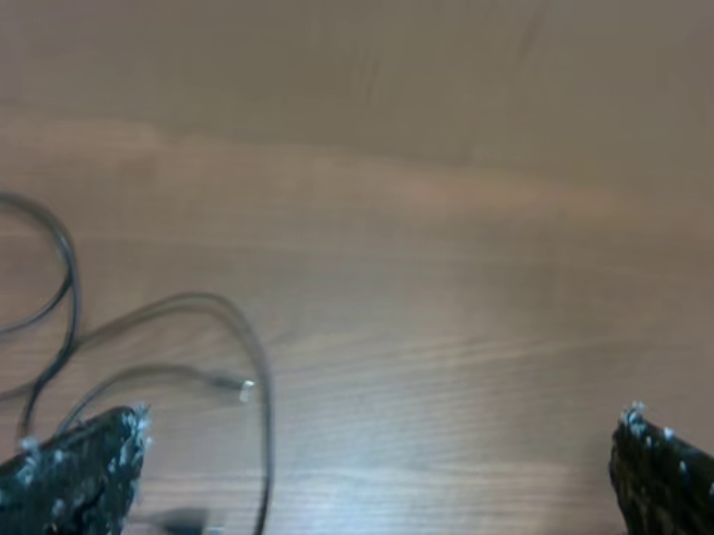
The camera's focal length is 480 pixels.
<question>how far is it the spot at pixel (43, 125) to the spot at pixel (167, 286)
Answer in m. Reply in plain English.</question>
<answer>The distance from the spot at pixel (43, 125) to the spot at pixel (167, 286) is 0.243 m.</answer>
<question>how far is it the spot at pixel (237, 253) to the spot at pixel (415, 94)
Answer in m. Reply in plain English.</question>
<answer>The distance from the spot at pixel (237, 253) to the spot at pixel (415, 94) is 0.262 m.</answer>
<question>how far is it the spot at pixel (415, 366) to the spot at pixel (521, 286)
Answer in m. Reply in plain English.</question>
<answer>The distance from the spot at pixel (415, 366) to the spot at pixel (521, 286) is 0.168 m.</answer>
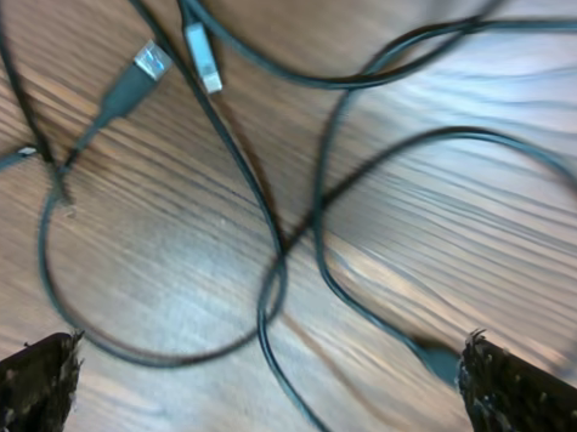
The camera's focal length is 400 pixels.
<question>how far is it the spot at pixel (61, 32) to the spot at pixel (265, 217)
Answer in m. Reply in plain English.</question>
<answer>The distance from the spot at pixel (61, 32) to the spot at pixel (265, 217) is 0.129 m.</answer>
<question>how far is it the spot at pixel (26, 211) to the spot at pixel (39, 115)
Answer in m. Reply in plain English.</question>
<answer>The distance from the spot at pixel (26, 211) to the spot at pixel (39, 115) is 0.056 m.</answer>
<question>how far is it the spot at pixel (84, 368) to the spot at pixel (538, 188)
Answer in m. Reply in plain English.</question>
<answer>The distance from the spot at pixel (84, 368) to the spot at pixel (538, 188) is 0.276 m.</answer>
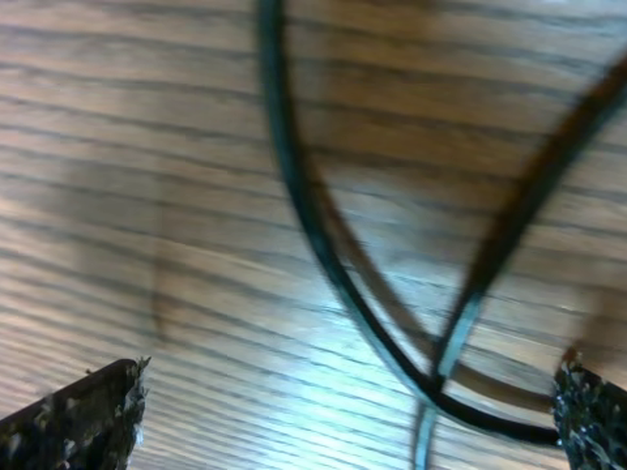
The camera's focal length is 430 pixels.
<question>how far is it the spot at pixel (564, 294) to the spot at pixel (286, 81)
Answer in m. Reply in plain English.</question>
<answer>The distance from the spot at pixel (564, 294) to the spot at pixel (286, 81) is 0.069 m.</answer>
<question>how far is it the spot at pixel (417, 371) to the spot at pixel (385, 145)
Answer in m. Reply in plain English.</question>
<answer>The distance from the spot at pixel (417, 371) to the spot at pixel (385, 145) is 0.054 m.</answer>
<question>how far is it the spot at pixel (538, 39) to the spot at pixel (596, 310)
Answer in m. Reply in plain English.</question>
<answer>The distance from the spot at pixel (538, 39) to the spot at pixel (596, 310) is 0.055 m.</answer>
